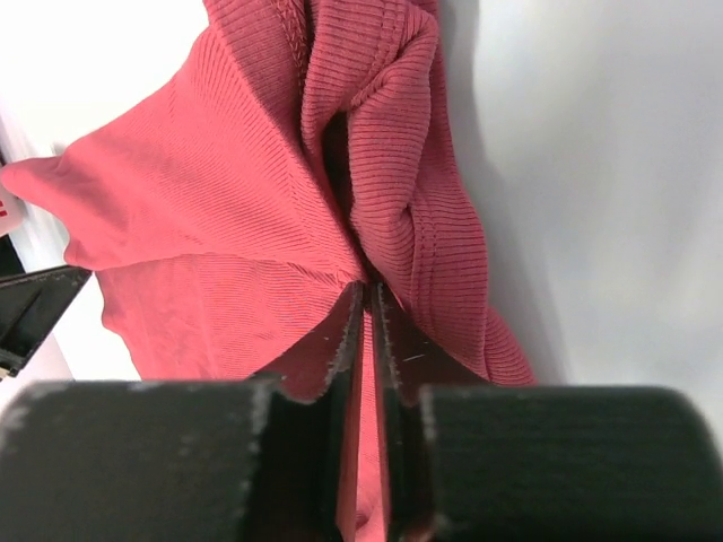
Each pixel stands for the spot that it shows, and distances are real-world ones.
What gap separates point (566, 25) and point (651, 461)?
0.126 m

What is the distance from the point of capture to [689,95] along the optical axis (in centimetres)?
10.5

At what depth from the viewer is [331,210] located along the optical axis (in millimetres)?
145

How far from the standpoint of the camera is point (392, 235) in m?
0.130

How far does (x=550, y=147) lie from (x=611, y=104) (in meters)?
0.019

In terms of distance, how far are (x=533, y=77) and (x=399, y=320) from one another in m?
0.083

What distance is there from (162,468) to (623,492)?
0.109 ft

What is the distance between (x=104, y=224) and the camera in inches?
10.89

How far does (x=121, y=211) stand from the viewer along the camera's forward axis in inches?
10.58

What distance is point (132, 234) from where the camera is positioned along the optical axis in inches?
10.44

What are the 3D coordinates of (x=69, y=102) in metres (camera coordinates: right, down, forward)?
(-0.207, -0.134, 0.310)

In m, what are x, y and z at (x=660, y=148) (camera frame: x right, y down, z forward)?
(0.079, -0.037, 0.112)

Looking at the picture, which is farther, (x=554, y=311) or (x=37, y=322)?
(x=37, y=322)

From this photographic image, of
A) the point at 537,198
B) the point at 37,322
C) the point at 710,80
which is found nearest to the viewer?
the point at 710,80

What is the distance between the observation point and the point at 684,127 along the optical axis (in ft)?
0.353

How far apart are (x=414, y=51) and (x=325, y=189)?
1.93 inches

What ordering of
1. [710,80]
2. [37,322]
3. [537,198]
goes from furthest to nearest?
[37,322] > [537,198] > [710,80]

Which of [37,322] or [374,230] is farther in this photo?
[37,322]

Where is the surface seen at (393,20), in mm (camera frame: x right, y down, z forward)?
(9, -73, 116)

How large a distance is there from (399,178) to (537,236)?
0.163ft

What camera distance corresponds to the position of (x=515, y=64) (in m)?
0.128

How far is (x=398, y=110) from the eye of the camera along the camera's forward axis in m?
0.122
